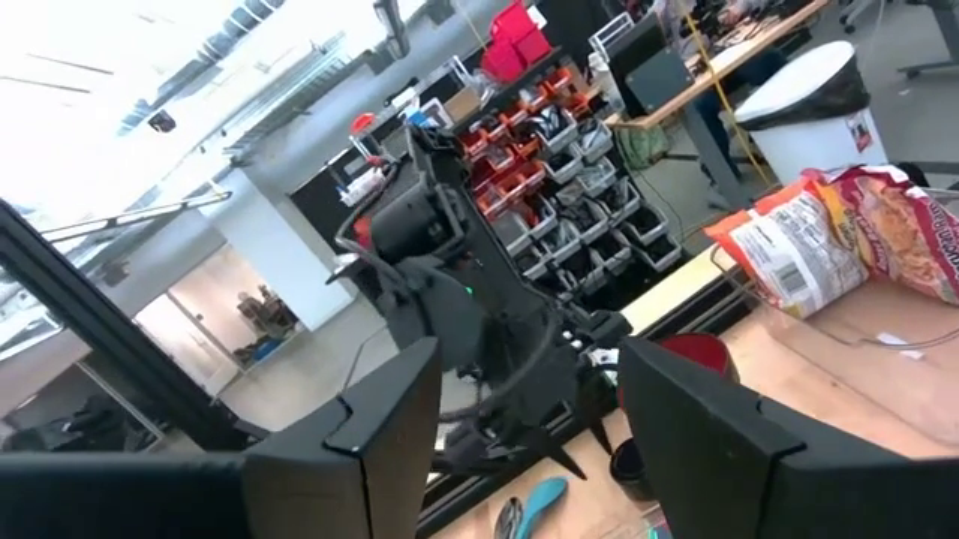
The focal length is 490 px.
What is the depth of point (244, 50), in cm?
371.4
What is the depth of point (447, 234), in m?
0.380
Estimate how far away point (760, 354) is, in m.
0.499
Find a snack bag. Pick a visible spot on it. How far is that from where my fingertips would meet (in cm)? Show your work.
Where the fingertips would meet: pixel (528, 354), depth ~ 10.9 cm
Snack bag: pixel (803, 270), depth ~ 46.0 cm
Forward = object depth - fingertip depth = 46.0 - 10.9 = 35.1 cm
Right of the fingertips ~ 29.9 cm
Down from the fingertips ~ -2.1 cm
Distance = sqrt(forward**2 + right**2 + down**2) = sqrt(35.1**2 + 29.9**2 + (-2.1)**2) = 46.2 cm
